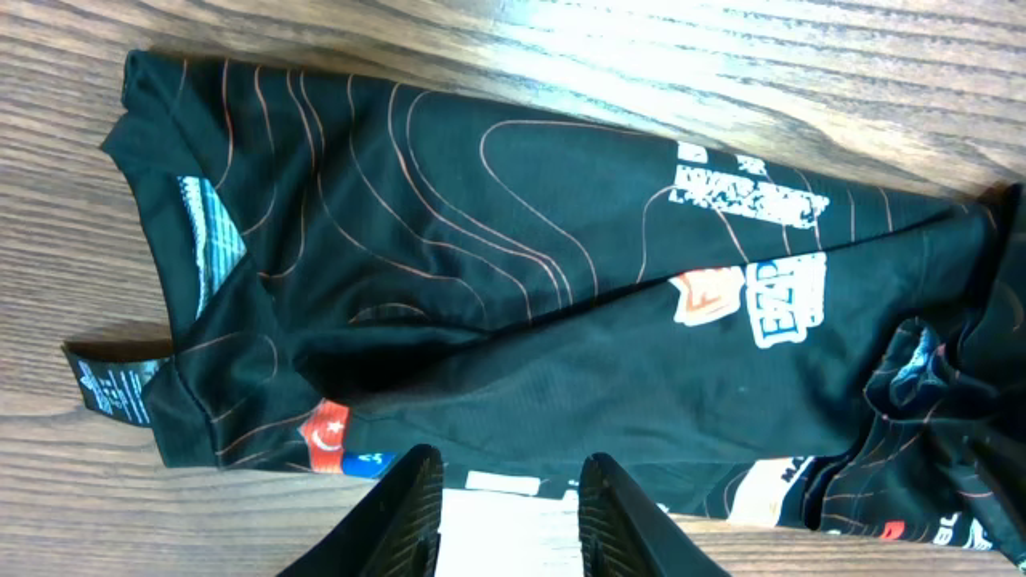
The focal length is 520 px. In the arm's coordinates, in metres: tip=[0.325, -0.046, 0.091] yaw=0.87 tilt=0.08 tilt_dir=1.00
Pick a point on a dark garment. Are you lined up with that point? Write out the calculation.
Dark garment: pixel (507, 282)
Where the gripper would land: (492, 277)
Offset right in the image: about 0.005 m
Offset up in the image: about -0.003 m
Image right, in the arm's axes = (cos(yaw), sin(yaw)) = (cos(0.87), sin(0.87)) = (0.645, 0.764)
Image up, in the arm's axes = (-sin(yaw), cos(yaw)) = (-0.764, 0.645)
Move = offset right * image right + offset up * image up = 0.005 * (0.645, 0.764) + (-0.003) * (-0.764, 0.645) = (0.006, 0.002) m
New position = tip + move = (0.325, -0.046) + (0.006, 0.002) = (0.331, -0.044) m
Length of the move = sqrt(0.006^2 + 0.002^2) = 0.006 m
Lined up (within 0.02 m)? 0.006 < 0.02, so yes
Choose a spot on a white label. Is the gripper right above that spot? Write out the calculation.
White label: pixel (775, 473)
Where the gripper would land: (492, 277)
Offset right in the image: about 0.131 m
Offset up in the image: about -0.108 m
Image right, in the arm's axes = (cos(yaw), sin(yaw)) = (cos(0.87), sin(0.87)) = (0.645, 0.764)
Image up, in the arm's axes = (-sin(yaw), cos(yaw)) = (-0.764, 0.645)
Move = offset right * image right + offset up * image up = 0.131 * (0.645, 0.764) + (-0.108) * (-0.764, 0.645) = (0.167, 0.030) m
New position = tip + move = (0.325, -0.046) + (0.167, 0.030) = (0.492, -0.016) m
Length of the move = sqrt(0.167^2 + 0.030^2) = 0.170 m
Lined up (within 0.02 m)? 0.170 >= 0.02, so no
